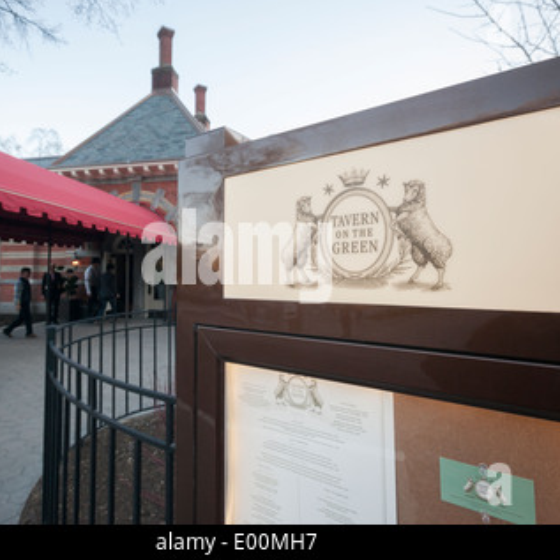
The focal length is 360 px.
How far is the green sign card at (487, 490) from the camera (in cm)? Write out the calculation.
Edges: (440, 486), (535, 495)
True size ≈ 19.7 cm
Apparent size = sqrt((535 - 440)^2 + (495 - 486)^2) = 95 px
Distance from the camera = focal length * true size / apparent size = 360 * 19.7 / 95 = 74.7 cm
